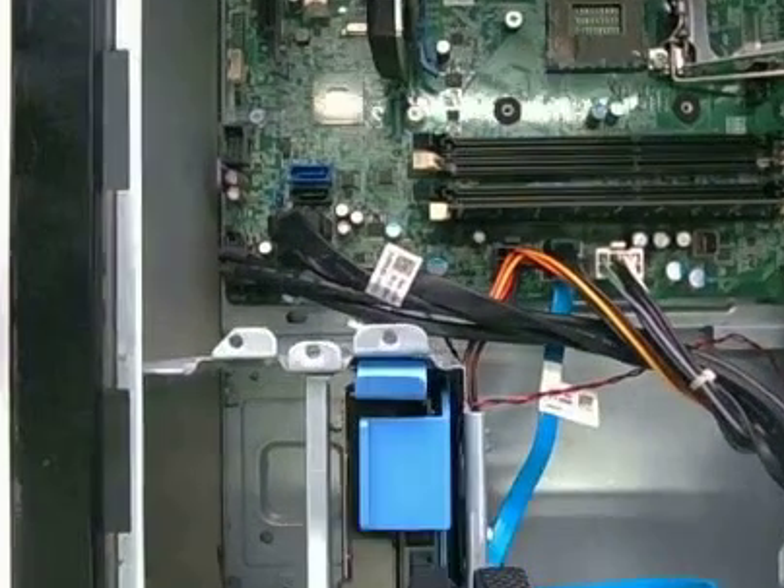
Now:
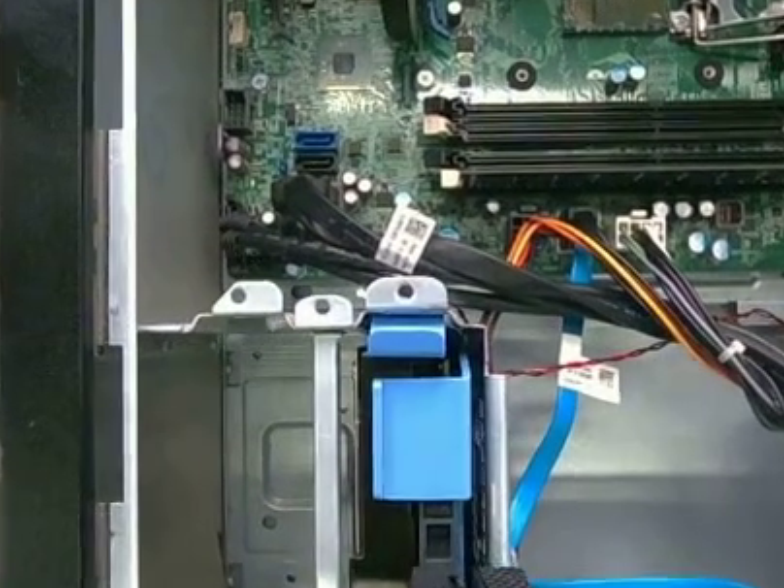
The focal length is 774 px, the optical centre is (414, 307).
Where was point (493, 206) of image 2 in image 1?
[480, 237]
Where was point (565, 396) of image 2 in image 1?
[546, 421]
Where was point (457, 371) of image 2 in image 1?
[437, 409]
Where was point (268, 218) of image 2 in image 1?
[265, 248]
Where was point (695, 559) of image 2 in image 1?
[674, 573]
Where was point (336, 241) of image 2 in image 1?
[329, 275]
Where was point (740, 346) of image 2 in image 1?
[710, 374]
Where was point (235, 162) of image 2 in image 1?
[234, 194]
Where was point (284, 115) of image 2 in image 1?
[280, 148]
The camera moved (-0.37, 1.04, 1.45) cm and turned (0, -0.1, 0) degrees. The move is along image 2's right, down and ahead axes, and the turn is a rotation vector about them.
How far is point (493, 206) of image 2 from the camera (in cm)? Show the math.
In image 1: (480, 237)
Lens distortion: small
Without the rotation = (480, 237) rotated by (0, 0.1, 0) degrees = (481, 237)
Parallax in y = 237 − 206 = 31 px
Pixels from centre = 237 − 307 = -70 px
Depth = (focal length × move down − pixels from centre × move ahead) / parallax = (774 × 1.04 − (-70) × 1.45) / 31 = (804.96 − (-101.5)) / 31 = 906.46 / 31 = 29.2 cm
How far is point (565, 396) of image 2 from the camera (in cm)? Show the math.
In image 1: (546, 421)
Lens distortion: small
Without the rotation = (546, 421) rotated by (0, 0.1, 0) degrees = (547, 421)
Parallax in y = 421 − 396 = 25 px
Pixels from centre = 421 − 307 = 114 px
Depth = (focal length × move down − pixels from centre × move ahead) / parallax = (774 × 1.04 − 114 × 1.45) / 25 = (804.96 − 165.3) / 25 = 639.66 / 25 = 25.6 cm
